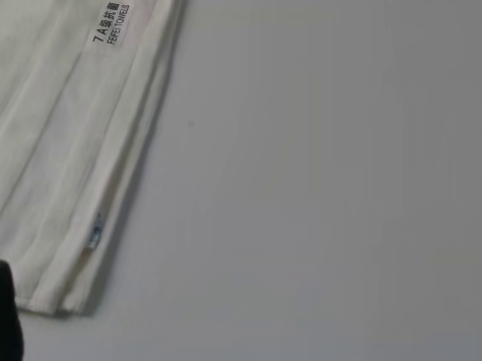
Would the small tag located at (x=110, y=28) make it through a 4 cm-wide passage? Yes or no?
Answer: yes
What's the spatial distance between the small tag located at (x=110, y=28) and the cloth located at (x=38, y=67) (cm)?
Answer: 7.2 cm
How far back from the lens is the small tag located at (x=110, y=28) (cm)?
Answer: 54.6 cm
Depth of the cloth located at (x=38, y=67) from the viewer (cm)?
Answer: 51.4 cm
